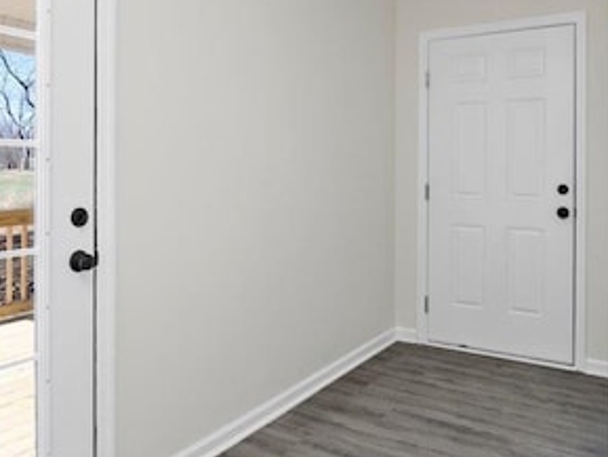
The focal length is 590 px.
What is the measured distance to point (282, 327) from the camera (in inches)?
118

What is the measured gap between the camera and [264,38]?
273cm

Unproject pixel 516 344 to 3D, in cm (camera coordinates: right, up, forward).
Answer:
(133, -71, 375)

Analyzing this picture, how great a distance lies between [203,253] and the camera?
2.45 metres

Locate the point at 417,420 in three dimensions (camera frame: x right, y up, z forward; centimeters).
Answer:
(54, -89, 289)

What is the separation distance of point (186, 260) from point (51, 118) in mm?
799

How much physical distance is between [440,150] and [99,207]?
2.54m

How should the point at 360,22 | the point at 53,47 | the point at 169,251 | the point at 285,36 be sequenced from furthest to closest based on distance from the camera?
the point at 360,22
the point at 285,36
the point at 169,251
the point at 53,47

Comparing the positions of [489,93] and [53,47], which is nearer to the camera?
[53,47]

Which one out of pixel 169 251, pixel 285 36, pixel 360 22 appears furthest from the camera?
pixel 360 22

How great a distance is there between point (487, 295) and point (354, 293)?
888 millimetres

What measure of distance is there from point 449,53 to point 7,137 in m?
2.91

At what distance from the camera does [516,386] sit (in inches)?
130

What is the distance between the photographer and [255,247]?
277cm

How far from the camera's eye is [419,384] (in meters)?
3.34

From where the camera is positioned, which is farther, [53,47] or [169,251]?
[169,251]

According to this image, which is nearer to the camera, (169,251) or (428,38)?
(169,251)

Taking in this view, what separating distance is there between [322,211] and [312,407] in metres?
1.01

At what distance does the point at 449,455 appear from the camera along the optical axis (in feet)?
8.34

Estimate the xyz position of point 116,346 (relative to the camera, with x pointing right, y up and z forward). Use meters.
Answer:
(-0.64, -0.40, 2.09)

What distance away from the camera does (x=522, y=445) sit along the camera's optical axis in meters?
2.62

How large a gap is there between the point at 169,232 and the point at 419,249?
219cm

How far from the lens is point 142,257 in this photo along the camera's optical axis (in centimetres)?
217
